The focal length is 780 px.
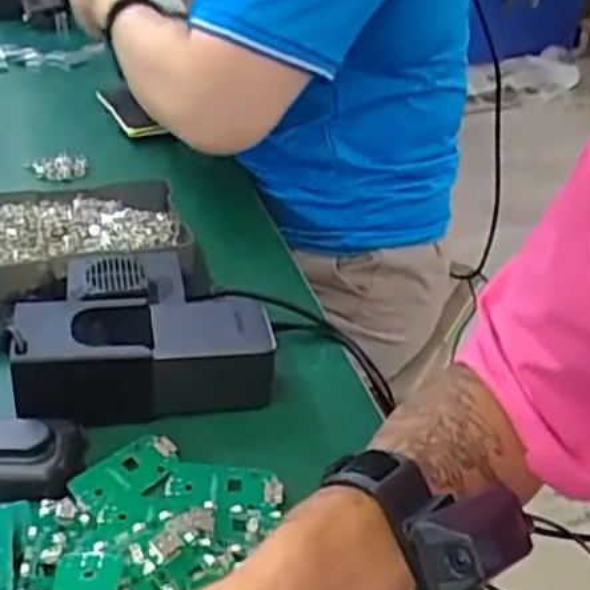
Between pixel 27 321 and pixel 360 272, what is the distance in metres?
0.41

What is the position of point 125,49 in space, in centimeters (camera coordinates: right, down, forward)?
(-13.4, -19.4, 62.4)

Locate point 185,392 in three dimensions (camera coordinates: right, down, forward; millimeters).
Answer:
(-67, 60, 477)

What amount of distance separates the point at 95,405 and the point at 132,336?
0.156ft

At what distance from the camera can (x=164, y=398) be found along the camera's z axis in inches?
18.68

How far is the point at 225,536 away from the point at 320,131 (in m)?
0.43

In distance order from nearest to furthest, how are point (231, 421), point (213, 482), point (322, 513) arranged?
point (322, 513), point (213, 482), point (231, 421)

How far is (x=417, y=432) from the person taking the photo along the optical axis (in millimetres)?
385

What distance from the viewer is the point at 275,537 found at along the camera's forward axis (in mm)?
300

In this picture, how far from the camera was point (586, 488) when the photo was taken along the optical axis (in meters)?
0.41

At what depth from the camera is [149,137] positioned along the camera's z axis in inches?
32.80

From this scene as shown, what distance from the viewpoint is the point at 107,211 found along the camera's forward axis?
0.64 metres

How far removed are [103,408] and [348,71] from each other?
0.39m

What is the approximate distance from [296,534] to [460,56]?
0.61 metres

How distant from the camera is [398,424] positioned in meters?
0.39

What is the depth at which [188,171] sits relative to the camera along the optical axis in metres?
0.85

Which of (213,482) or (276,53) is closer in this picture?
(213,482)

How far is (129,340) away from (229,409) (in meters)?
0.08

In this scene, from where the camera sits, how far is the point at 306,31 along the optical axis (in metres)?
0.65

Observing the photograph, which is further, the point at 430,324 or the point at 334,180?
the point at 430,324

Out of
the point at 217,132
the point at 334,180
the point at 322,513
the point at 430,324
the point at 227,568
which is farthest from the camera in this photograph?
the point at 430,324

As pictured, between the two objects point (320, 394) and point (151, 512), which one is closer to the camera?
point (151, 512)

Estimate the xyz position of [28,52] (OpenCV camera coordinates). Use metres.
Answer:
(-0.348, -0.316, 1.024)
